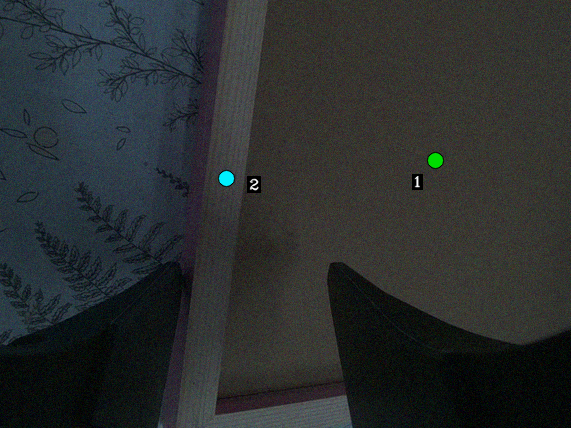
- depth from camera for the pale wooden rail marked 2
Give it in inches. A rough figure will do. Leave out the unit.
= 6
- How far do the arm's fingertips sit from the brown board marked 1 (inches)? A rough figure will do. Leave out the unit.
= 5
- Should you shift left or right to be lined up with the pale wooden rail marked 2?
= left
